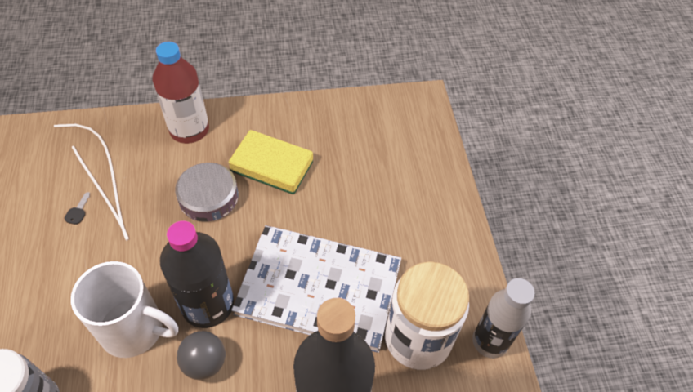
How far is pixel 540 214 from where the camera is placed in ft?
5.333

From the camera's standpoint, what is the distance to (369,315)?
2.573 ft

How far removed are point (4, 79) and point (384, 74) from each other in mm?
1140

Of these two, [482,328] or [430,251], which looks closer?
[482,328]

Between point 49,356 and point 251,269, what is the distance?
0.872 ft

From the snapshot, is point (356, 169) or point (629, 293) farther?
point (629, 293)

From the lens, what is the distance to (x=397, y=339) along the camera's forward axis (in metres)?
0.719

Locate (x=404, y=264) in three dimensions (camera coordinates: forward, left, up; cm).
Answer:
(84.5, -8.0, -9.3)

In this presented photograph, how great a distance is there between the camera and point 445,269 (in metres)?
0.691

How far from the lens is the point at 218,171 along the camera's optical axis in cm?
88.1

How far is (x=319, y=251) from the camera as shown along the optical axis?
2.739 ft

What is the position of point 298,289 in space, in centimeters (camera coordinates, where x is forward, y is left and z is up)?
(80.2, 6.2, -12.2)

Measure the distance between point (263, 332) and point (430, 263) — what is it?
239 millimetres

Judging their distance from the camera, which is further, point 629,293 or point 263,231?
point 629,293

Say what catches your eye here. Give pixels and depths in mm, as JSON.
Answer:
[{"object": "book", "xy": [314, 278], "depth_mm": 812}]

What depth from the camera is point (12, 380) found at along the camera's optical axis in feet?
2.087

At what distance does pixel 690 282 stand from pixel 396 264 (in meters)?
1.054

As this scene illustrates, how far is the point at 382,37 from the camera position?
6.543 ft
